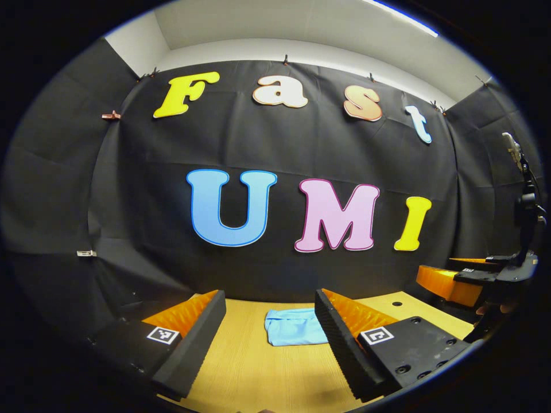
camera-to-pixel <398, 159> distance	69.2cm.
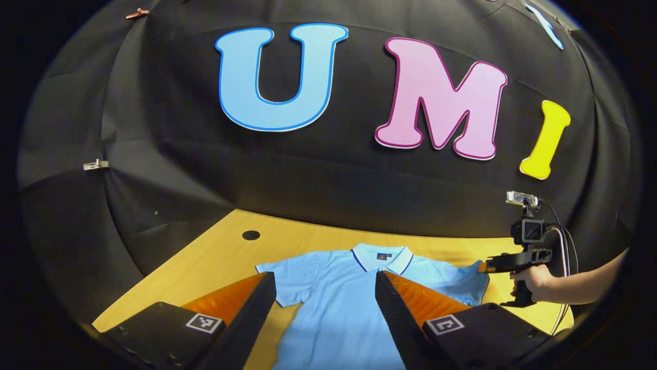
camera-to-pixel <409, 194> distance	52.8cm.
